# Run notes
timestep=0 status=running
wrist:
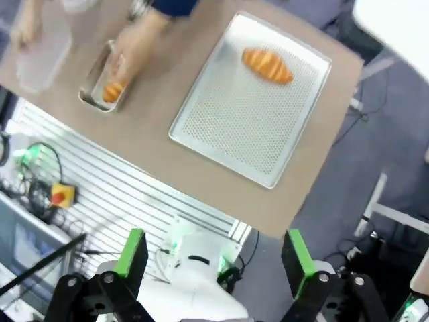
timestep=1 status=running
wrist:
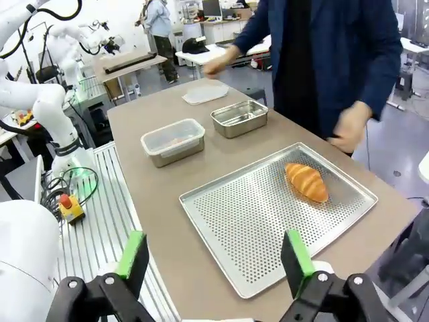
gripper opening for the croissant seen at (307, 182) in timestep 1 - 2.8 inches
